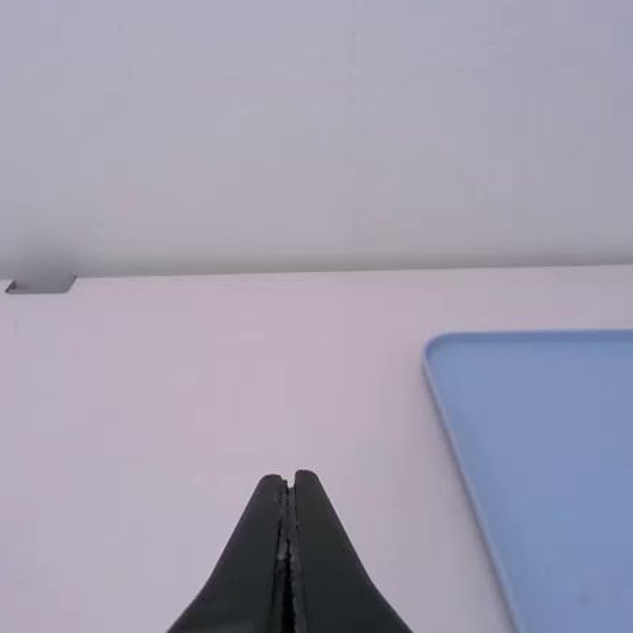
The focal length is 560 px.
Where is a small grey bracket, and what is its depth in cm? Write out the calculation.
Location: (45, 284)
Edge pixels: (10, 284), (72, 284)
Span in the image = 72 - 10 = 62 px
True span ≈ 6.6 cm
Depth = focal length × true span / span in the image = 560 × 6.6 / 62 = 59.6 cm
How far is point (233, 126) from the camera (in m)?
0.53
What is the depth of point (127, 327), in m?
0.50
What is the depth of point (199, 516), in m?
0.33
